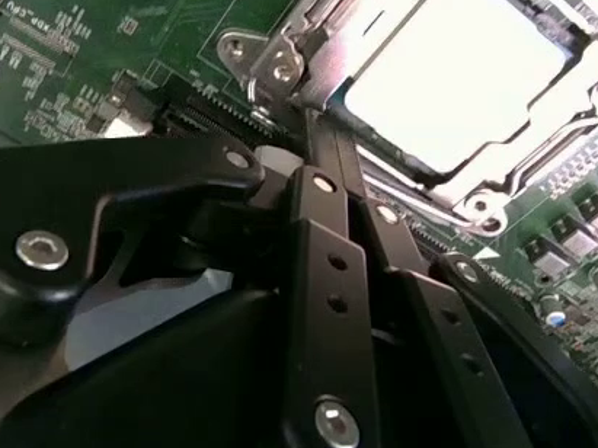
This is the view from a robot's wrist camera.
The photo places the cpu near (476, 69) at a depth of 140 mm.
The distance between the camera and the point at (495, 348) comes out to 106 mm.
Measured from the camera, the point at (347, 429) is 65 mm away.
The range from the camera to the point at (191, 115) is 149 mm.
The direct distance between the point at (495, 348) and the cpu near (476, 69) works out to 69 mm.
The distance between the camera and the point at (573, 51) comes out to 141 mm.
In this image, the depth of the point at (85, 57) is roughly 148 mm.
Looking through the camera, the point at (176, 330) is about 76 mm away.
